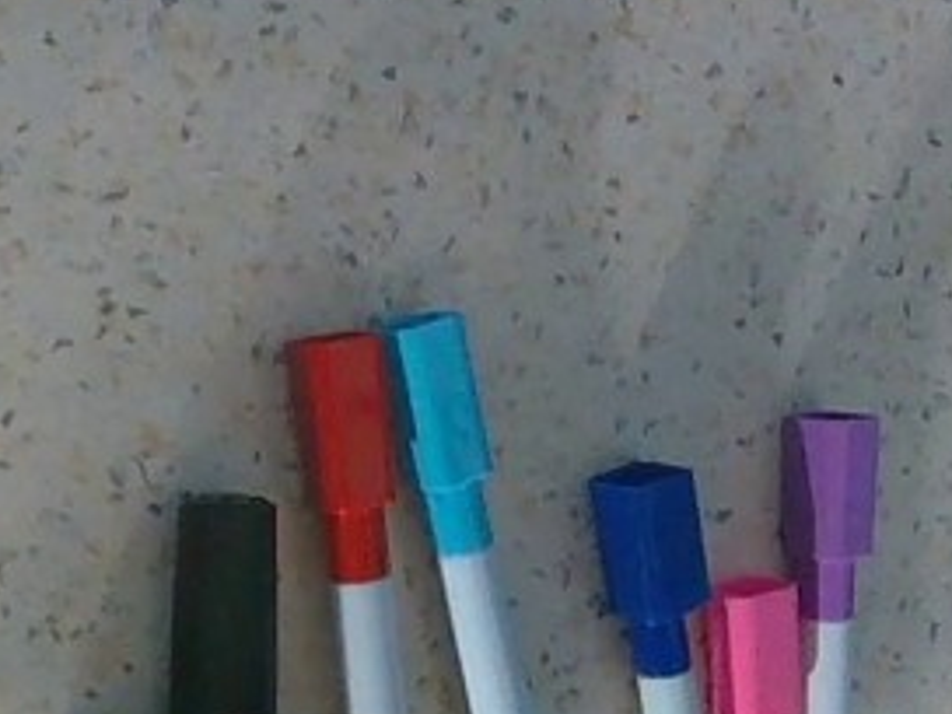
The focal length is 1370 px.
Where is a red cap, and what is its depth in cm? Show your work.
Position in the image: (341, 372)
Endpoints: (335, 334), (360, 581)
Span in the image = √((360 - 335)² + (581 - 334)²) = 248 px
Actual span ≈ 3.5 cm
Distance from the camera = focal length × actual span / span in the image = 1370 × 3.5 / 248 = 19.3 cm
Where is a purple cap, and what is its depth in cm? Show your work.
Position in the image: (831, 449)
Endpoints: (829, 414), (829, 621)
Span in the image = 621 - 414 = 207 px
Actual span ≈ 3.5 cm
Distance from the camera = focal length × actual span / span in the image = 1370 × 3.5 / 207 = 23.2 cm
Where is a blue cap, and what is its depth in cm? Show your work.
Position in the image: (642, 502)
Endpoints: (638, 462), (673, 672)
Span in the image = √((673 - 638)² + (672 - 462)²) = 213 px
Actual span ≈ 3.4 cm
Distance from the camera = focal length × actual span / span in the image = 1370 × 3.4 / 213 = 21.9 cm
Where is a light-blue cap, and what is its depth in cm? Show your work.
Position in the image: (442, 404)
Endpoints: (423, 317), (469, 550)
Span in the image = √((469 - 423)² + (550 - 317)²) = 237 px
Actual span ≈ 3.5 cm
Distance from the camera = focal length × actual span / span in the image = 1370 × 3.5 / 237 = 20.2 cm
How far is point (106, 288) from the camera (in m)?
0.184
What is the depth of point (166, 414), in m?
0.189
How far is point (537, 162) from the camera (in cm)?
20.6
